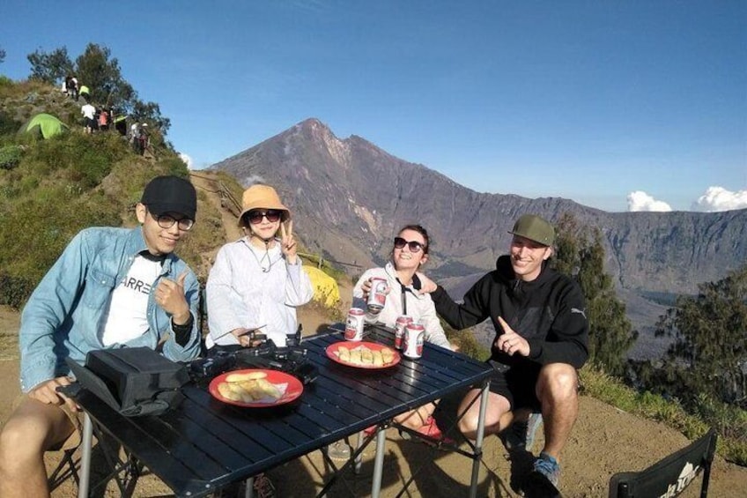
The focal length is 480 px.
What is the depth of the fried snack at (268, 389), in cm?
221.5
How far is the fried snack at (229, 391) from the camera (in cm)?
215.0
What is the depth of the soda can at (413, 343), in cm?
307.8
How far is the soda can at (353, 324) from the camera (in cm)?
323.6
